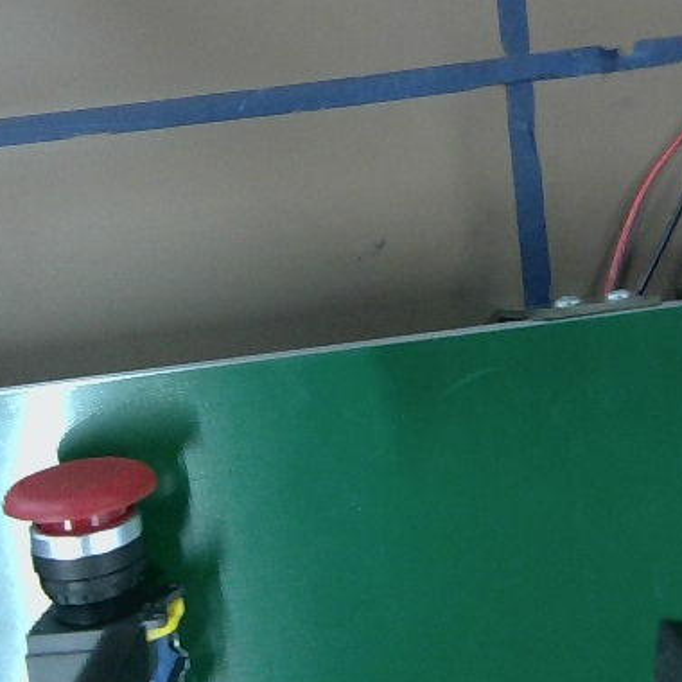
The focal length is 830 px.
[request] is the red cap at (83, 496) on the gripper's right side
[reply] nope
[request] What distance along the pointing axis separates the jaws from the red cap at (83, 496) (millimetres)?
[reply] That'd be 63 millimetres.
